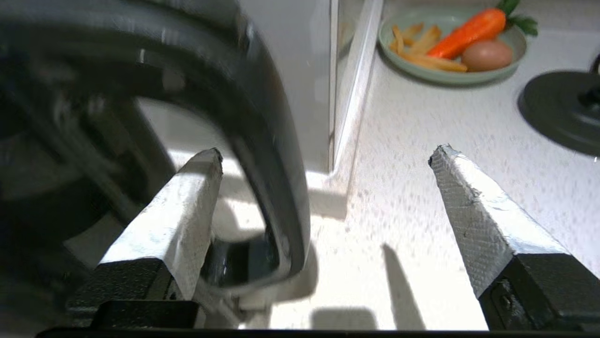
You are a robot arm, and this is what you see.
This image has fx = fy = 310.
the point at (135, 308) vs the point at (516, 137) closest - The point at (135, 308)
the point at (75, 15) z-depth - 6.3 cm
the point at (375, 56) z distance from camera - 45.2 cm
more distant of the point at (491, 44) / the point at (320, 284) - The point at (491, 44)
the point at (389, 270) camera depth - 25.1 cm
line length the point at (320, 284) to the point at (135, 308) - 19.7 cm
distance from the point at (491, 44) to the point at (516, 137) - 13.5 cm
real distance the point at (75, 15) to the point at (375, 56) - 44.3 cm
